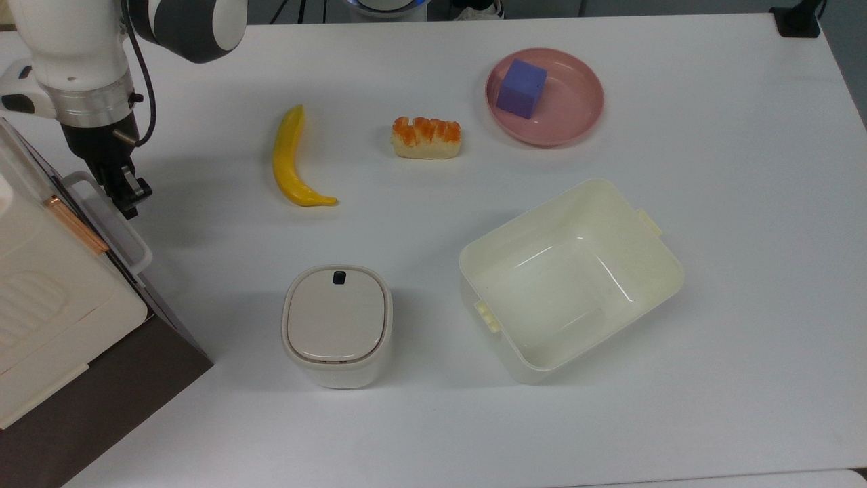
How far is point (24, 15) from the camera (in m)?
0.526
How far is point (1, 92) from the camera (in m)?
0.597
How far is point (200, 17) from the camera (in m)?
0.579
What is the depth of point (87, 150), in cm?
65.3
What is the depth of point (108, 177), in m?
0.705
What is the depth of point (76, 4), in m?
0.528
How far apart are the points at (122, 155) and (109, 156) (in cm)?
1.4
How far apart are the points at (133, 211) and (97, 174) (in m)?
0.069
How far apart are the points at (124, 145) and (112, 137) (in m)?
0.020
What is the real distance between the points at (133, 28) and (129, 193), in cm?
18.5
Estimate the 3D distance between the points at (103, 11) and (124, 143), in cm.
15.8
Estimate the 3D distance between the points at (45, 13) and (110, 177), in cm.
22.4
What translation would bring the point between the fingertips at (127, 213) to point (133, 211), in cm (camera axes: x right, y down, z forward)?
1.5, -0.3, -1.4
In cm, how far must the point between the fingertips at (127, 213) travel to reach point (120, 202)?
5.9
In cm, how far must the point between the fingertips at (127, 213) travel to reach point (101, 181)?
6.9
